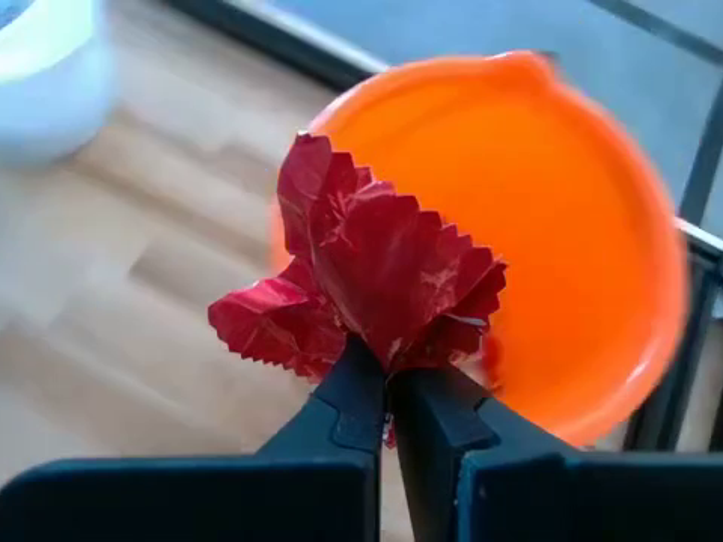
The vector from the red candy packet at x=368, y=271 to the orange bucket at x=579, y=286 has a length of 191 mm.
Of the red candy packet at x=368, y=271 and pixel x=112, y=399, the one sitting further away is pixel x=112, y=399.
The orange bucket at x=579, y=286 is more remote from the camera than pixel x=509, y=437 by 187 mm.
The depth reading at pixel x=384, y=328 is 91 mm.
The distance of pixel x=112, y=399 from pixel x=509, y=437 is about 280 mm.
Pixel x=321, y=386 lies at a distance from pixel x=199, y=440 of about 236 mm.
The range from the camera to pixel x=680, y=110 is 1533 mm.
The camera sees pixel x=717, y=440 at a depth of 322 mm.
